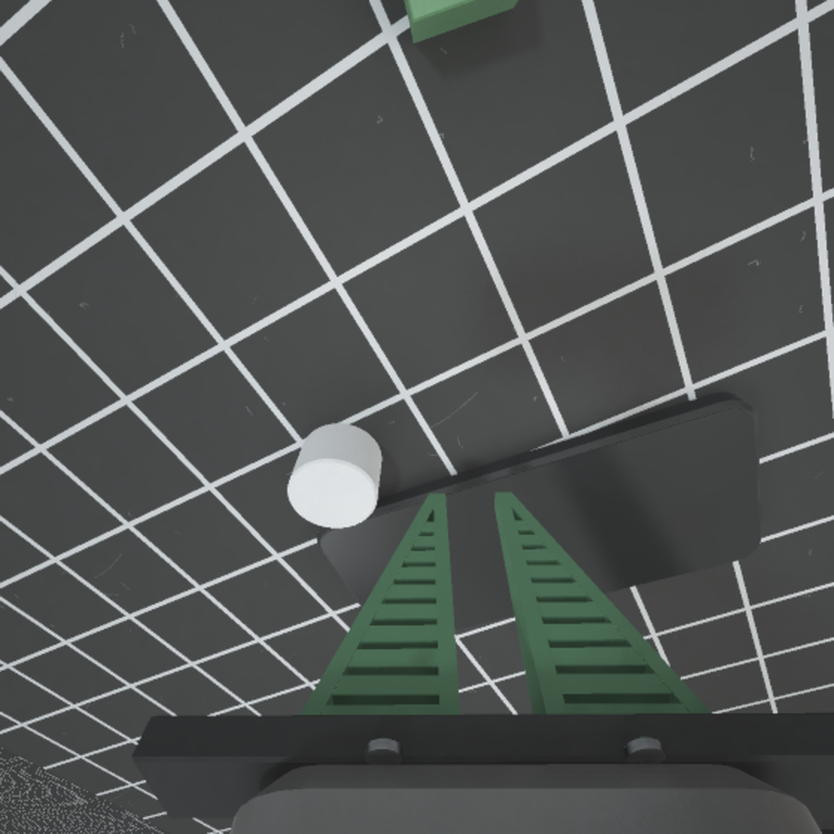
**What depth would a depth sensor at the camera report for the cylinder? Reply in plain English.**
Looks like 5.4 inches.

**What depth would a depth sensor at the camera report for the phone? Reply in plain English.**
Looks like 6.2 inches.

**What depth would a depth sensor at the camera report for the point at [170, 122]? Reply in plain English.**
Looks like 4.3 inches.

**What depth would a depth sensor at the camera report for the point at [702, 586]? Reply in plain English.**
Looks like 7.5 inches.

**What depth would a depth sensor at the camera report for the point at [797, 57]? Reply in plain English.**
Looks like 4.0 inches.

